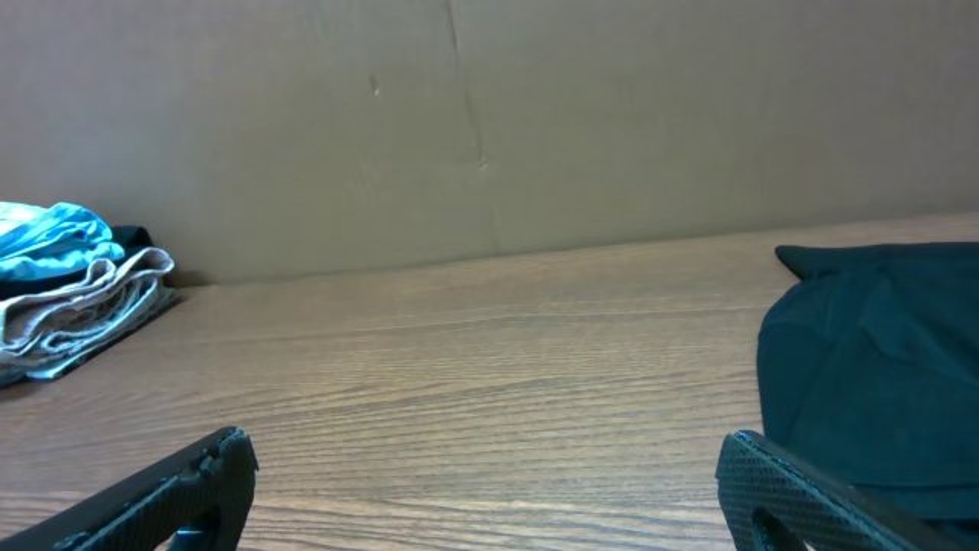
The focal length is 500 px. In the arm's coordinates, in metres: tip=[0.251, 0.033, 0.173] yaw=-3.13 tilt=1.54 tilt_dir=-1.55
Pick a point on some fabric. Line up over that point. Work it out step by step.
Fabric: pixel (868, 337)
Where the gripper would land: below the picture
Error right in the picture: about 0.251 m
Error up in the picture: about 0.235 m
Picture right, in the arm's axes = (cos(yaw), sin(yaw)) = (cos(-3.13), sin(-3.13)) = (-1.000, -0.012)
Picture up, in the arm's axes = (-sin(yaw), cos(yaw)) = (0.012, -1.000)
Move = error right * picture right + error up * picture up = 0.251 * (-1.000, -0.012) + 0.235 * (0.012, -1.000) = (-0.248, -0.238) m
Goal = tip + move = (0.251, 0.033) + (-0.248, -0.238) = (0.003, -0.205) m
Distance to move = sqrt((-0.248)^2 + (-0.238)^2) = 0.344 m
Lined up before the move (within 0.02 m)? 0.344 >= 0.02, so no
